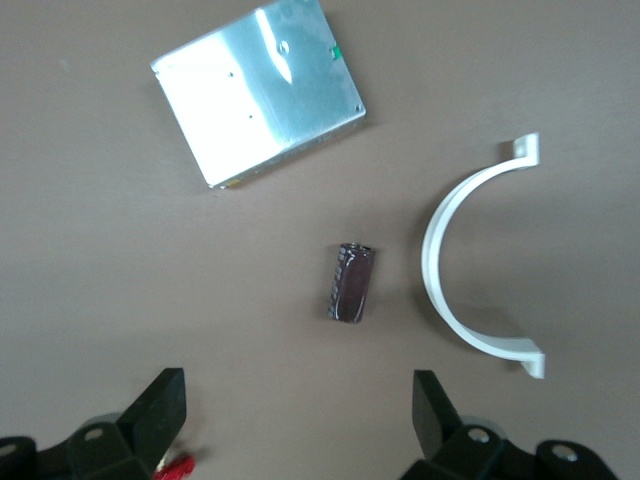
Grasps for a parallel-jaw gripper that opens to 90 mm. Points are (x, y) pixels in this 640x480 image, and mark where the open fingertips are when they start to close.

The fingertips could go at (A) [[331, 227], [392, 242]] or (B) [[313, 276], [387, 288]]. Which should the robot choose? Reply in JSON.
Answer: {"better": "B", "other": "slips"}

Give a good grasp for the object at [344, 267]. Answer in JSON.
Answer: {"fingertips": [[321, 275], [379, 285]]}

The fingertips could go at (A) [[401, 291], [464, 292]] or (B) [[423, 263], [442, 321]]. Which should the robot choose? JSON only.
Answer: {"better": "A", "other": "too_narrow"}

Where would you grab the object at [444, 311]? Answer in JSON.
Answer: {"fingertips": [[408, 268], [444, 265]]}

